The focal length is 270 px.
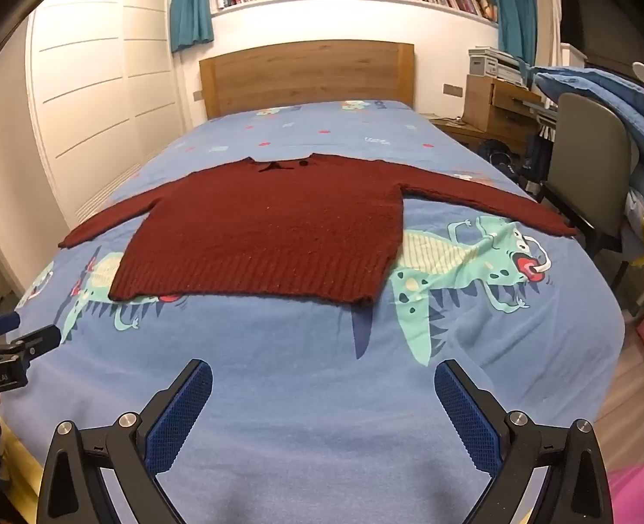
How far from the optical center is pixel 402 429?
0.627 ft

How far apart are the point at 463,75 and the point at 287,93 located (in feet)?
4.509

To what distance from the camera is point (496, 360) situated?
23.6 centimetres

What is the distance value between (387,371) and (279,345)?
0.374 feet

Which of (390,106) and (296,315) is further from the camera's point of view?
(390,106)

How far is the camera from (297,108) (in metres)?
1.557

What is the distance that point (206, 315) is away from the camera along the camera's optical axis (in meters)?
0.301

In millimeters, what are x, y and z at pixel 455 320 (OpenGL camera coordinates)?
(155, -66, -278)

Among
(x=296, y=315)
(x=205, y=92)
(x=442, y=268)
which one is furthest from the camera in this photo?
(x=205, y=92)

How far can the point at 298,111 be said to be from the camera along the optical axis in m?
1.426

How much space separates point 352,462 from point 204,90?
2.324 metres

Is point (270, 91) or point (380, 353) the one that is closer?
point (380, 353)

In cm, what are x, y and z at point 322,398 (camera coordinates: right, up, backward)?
(0.0, -12.6, -22.5)

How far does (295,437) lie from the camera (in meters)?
0.192

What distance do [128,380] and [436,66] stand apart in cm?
233.4

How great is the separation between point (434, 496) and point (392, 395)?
107 mm

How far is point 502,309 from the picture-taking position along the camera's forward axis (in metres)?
0.279

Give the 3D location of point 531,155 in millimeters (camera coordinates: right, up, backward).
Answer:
(1355, 731, -1256)

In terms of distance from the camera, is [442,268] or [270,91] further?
[270,91]

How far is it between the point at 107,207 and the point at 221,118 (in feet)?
4.258

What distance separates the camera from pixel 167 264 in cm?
36.6

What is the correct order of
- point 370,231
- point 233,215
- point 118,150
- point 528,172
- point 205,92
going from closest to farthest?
point 370,231 → point 233,215 → point 118,150 → point 528,172 → point 205,92

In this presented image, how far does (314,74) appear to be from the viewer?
1.605 metres
